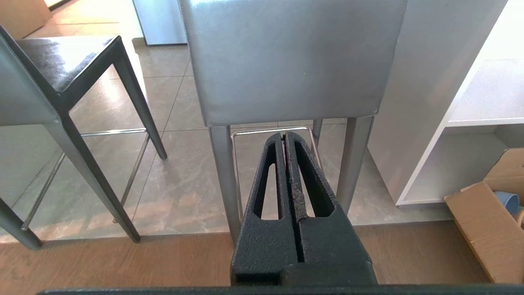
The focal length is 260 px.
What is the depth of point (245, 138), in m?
1.353
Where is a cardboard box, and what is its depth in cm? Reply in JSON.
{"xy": [492, 230], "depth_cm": 73.9}
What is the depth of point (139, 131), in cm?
135.9
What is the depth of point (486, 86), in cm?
77.4
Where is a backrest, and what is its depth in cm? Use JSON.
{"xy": [292, 56], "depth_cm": 46.6}
